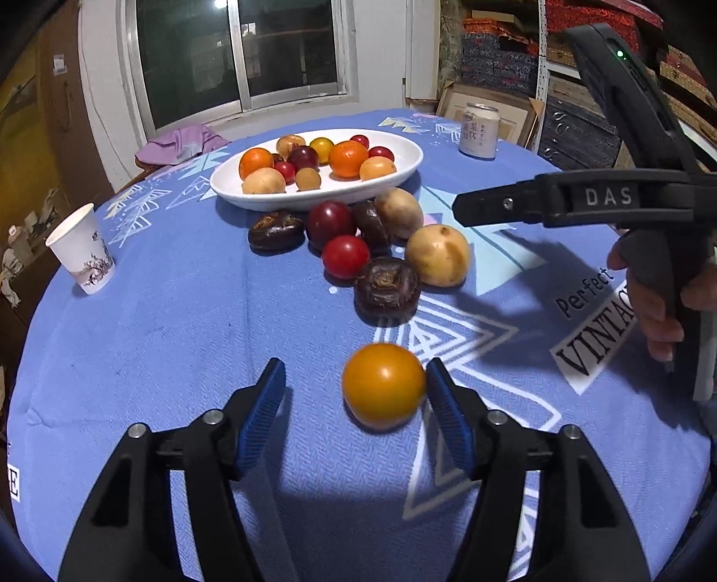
Between the tan fruit at x=438, y=255 and the plum at x=330, y=218, the one more in the foreground is the tan fruit.
When the white oval plate at x=406, y=155 and the orange-yellow tomato at x=383, y=385 are compared by distance to the camera, the closer is the orange-yellow tomato.
The point at x=541, y=254 lies at roughly 20 centimetres from the camera.
The distance of the tan fruit at x=438, y=255 from the white oval plate at x=406, y=155 is about 21 centimetres.
Between the drink can at x=480, y=130 and the point at x=559, y=289, the one closer to the camera is the point at x=559, y=289.
From the viewpoint of this photo, the red tomato at x=345, y=256 is 18 centimetres away.
From the drink can at x=480, y=130 to the orange-yellow tomato at x=383, y=385 it is 41 centimetres.
